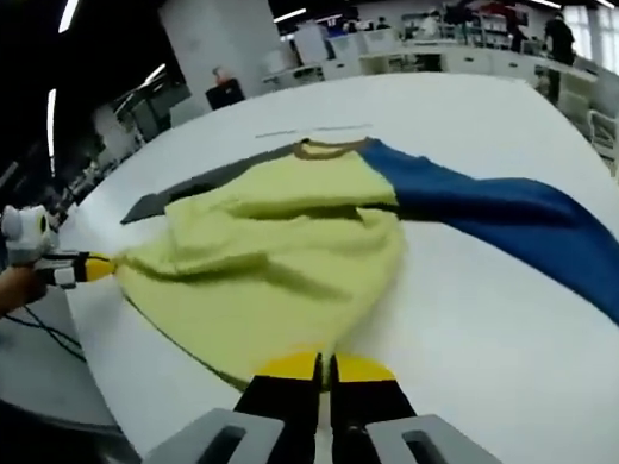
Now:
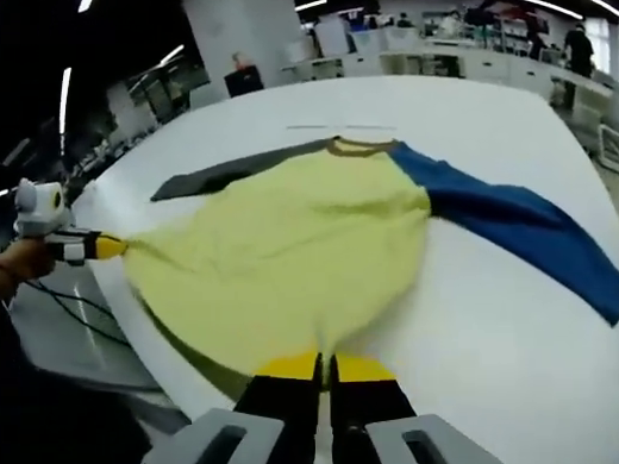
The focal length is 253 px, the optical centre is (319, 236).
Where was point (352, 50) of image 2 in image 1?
[332, 56]
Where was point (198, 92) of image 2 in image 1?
[178, 108]
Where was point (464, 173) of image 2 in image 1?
[446, 167]
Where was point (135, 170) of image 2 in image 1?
[116, 189]
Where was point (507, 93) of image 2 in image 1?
[491, 83]
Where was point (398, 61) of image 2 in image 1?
[380, 66]
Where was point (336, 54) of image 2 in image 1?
[315, 61]
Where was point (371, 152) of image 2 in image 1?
[341, 152]
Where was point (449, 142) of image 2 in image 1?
[430, 135]
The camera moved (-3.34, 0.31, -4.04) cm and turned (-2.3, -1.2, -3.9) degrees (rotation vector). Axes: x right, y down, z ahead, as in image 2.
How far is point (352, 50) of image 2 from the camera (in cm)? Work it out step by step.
Match in image 1: (332, 56)
Lens distortion: too large to triangulate
Depth by eye ≈ 201.4 cm
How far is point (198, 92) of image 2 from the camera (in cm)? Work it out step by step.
Match in image 1: (178, 108)
Lens distortion: too large to triangulate
Depth by eye ≈ 157.8 cm
